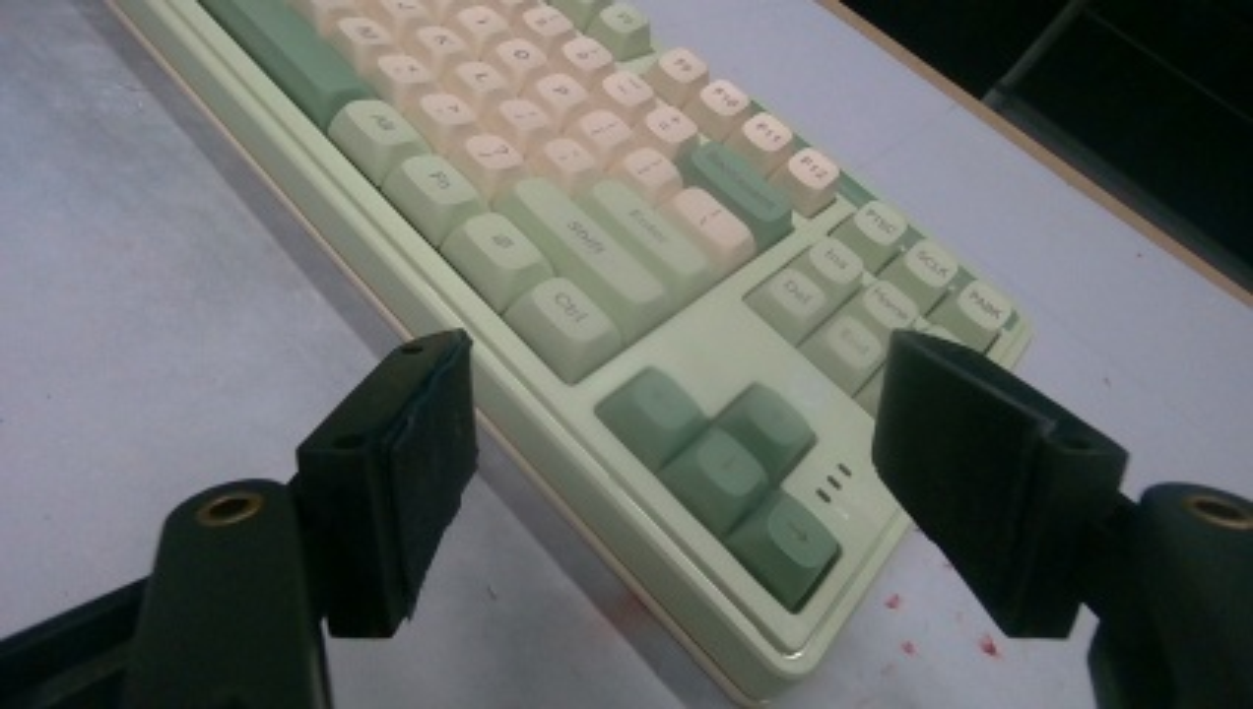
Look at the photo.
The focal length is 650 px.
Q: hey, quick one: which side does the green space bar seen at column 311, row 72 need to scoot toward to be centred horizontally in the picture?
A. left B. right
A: B. right
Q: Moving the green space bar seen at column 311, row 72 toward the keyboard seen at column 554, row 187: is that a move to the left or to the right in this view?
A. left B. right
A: B. right
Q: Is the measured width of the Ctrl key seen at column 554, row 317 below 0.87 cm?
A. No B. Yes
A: A. No
